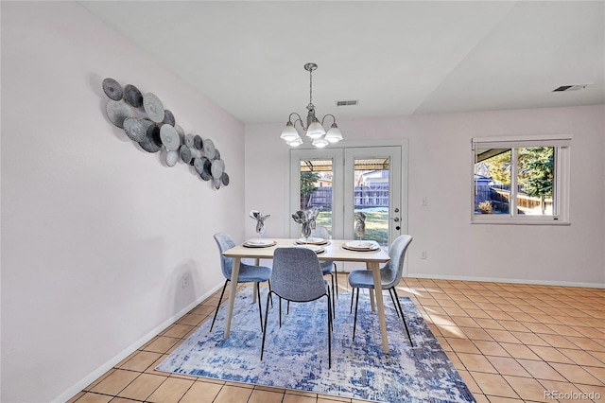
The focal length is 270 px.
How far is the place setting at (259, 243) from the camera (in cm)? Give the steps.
Endpoints: (243, 243), (276, 243)
Physical size ≈ 30.7 cm
Size in the image = 276 − 243 = 33 px
Distance = focal length × physical size ÷ size in the image = 270 × 30.7 ÷ 33 = 251.2 cm
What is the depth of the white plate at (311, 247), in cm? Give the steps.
Endpoints: (294, 246), (325, 249)
Physical size ≈ 26.1 cm
Size in the image = √((325 − 294)² + (249 − 246)²) = 31 px
Distance = focal length × physical size ÷ size in the image = 270 × 26.1 ÷ 31 = 227.3 cm
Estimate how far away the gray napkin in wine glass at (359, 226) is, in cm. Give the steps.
Endpoints: (360, 211), (360, 240)
Physical size ≈ 26.3 cm
Size in the image = 240 − 211 = 29 px
Distance = focal length × physical size ÷ size in the image = 270 × 26.3 ÷ 29 = 244.9 cm
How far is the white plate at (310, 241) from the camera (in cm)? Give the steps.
Endpoints: (295, 240), (328, 241)
Physical size ≈ 31.5 cm
Size in the image = √((328 − 295)² + (241 − 240)²) = 33 px
Distance = focal length × physical size ÷ size in the image = 270 × 31.5 ÷ 33 = 257.7 cm
